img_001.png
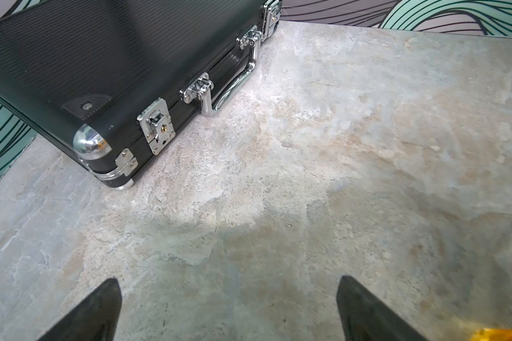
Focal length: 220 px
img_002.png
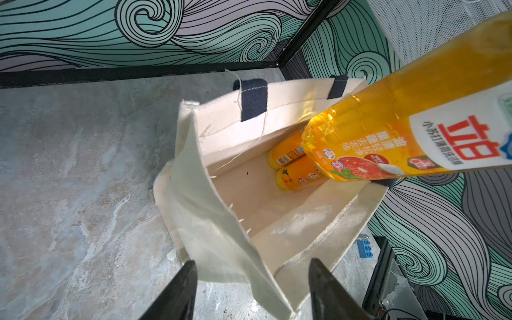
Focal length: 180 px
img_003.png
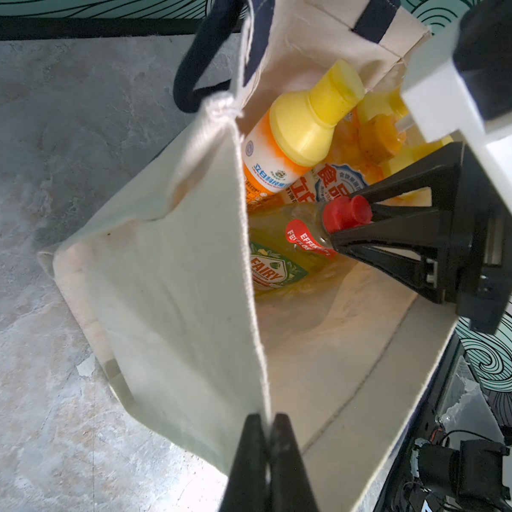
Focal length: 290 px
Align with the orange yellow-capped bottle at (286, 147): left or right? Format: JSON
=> {"value": "right"}
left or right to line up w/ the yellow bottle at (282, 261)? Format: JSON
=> {"value": "right"}
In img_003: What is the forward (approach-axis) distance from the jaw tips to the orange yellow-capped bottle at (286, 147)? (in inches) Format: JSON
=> {"value_in": 6.6}
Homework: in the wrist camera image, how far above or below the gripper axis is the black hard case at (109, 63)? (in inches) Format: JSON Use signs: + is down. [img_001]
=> {"down_in": -2.9}
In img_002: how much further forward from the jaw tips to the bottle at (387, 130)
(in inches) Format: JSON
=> {"value_in": 3.9}
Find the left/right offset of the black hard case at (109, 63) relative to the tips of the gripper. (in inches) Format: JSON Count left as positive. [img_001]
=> {"left_in": 3.7}
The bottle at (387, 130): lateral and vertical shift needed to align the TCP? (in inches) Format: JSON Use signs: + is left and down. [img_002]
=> {"left_in": -5.0, "down_in": -1.5}
